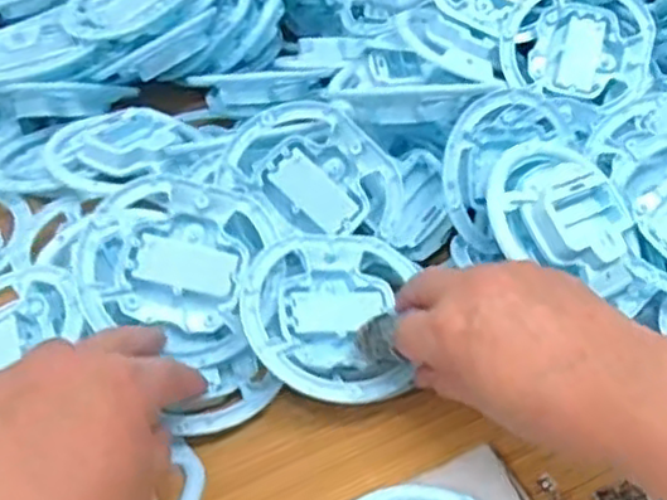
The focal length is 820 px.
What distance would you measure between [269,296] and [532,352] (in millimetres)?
164

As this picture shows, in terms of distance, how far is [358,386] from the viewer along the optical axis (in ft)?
1.436

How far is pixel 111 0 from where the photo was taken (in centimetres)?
68.5

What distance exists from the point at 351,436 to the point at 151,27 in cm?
37.2

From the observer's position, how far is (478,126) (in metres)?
0.493

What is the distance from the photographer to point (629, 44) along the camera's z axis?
54.5 cm

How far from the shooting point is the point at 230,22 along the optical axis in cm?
68.1

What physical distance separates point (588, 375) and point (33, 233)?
374 millimetres

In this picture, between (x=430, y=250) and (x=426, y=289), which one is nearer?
(x=426, y=289)

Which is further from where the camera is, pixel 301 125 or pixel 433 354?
pixel 301 125

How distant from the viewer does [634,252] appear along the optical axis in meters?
0.463

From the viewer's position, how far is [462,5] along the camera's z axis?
575mm

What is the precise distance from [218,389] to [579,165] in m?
0.239

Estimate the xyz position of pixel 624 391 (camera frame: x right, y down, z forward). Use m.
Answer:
(0.118, 0.058, 0.321)

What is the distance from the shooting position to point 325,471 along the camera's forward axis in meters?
0.441

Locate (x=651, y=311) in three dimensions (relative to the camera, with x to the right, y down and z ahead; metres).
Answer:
(0.182, 0.036, 0.453)

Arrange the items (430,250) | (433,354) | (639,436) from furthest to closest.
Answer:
(430,250)
(433,354)
(639,436)

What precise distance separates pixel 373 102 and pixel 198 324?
6.43 inches

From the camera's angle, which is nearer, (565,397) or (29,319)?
(565,397)

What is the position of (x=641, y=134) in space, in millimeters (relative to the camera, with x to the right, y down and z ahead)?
(198, -75, 505)

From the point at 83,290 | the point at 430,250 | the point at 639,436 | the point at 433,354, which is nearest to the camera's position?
the point at 639,436

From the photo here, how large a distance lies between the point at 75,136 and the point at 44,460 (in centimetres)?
31.7

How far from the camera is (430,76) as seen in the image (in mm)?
577
